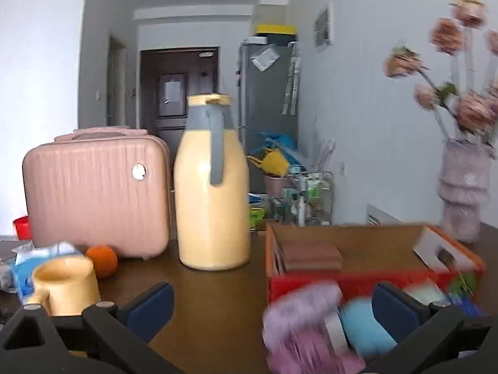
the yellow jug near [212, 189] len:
0.310 m
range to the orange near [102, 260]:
0.522 m
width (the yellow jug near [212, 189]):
0.133 m
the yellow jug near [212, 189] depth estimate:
0.557 m
